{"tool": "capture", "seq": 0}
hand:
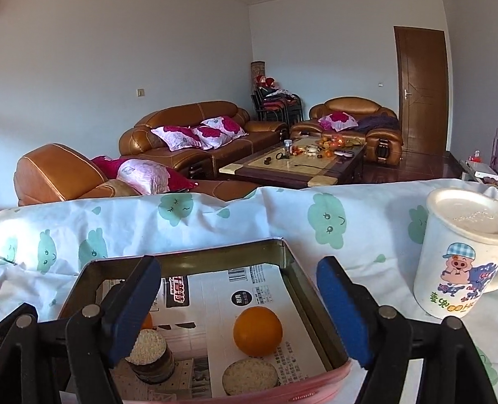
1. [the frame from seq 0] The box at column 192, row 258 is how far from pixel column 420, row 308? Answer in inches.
8.9 in
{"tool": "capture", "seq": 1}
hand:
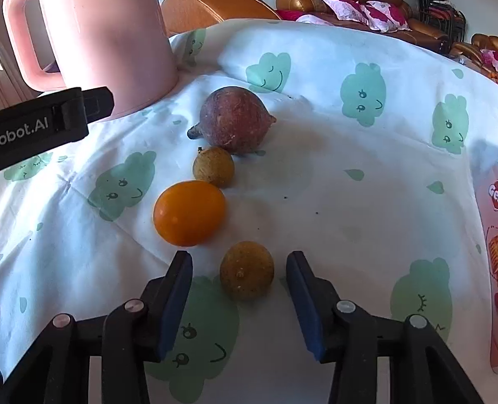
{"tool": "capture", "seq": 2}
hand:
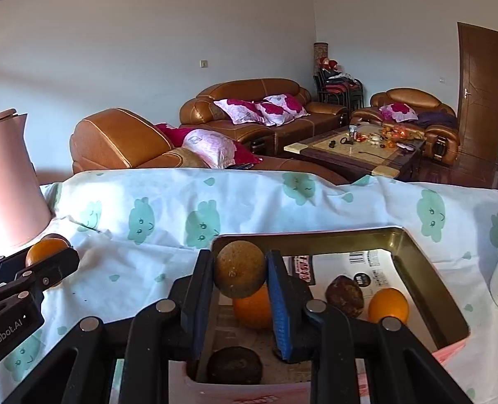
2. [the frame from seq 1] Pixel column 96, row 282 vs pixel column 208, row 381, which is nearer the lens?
Pixel column 208, row 381
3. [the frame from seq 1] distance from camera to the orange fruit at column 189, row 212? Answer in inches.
4.9 in
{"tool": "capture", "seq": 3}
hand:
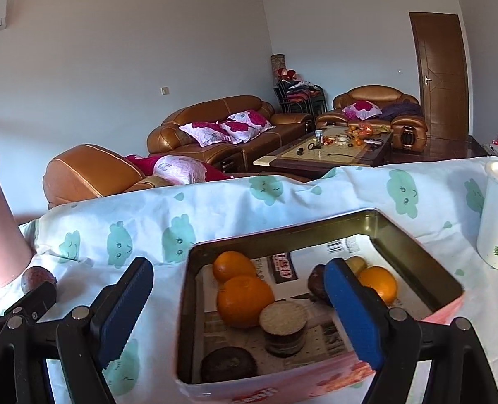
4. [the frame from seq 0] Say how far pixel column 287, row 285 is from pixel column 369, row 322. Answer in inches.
6.8 in
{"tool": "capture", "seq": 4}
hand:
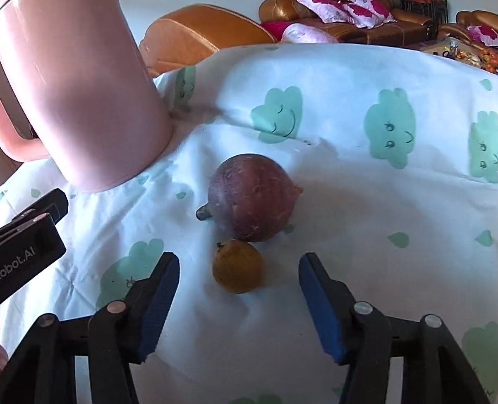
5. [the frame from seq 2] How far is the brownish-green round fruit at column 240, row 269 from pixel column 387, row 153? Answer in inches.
68.4 in
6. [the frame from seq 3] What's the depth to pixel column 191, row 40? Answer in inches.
108.9 in
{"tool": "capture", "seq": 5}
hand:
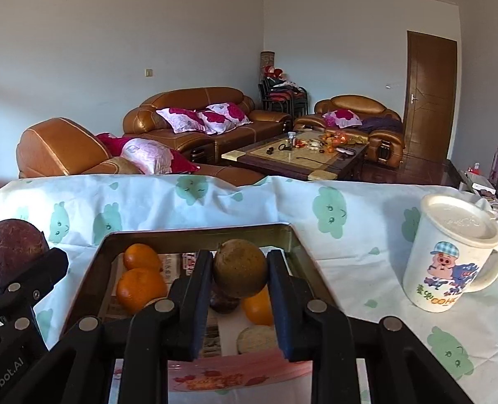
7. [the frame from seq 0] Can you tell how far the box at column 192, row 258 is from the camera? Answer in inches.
9.2 in
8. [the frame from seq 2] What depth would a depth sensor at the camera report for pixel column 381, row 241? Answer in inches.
9.7 in
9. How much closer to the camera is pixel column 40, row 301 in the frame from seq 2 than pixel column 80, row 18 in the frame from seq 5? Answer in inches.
56.6 in
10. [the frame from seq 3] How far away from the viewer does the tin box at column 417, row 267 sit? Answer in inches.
7.3 in
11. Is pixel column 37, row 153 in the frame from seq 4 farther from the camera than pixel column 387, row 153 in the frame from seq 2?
No
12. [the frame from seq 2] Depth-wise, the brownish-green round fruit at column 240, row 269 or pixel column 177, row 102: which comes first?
The brownish-green round fruit at column 240, row 269
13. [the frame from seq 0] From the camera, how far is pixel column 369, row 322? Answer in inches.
2.8 in
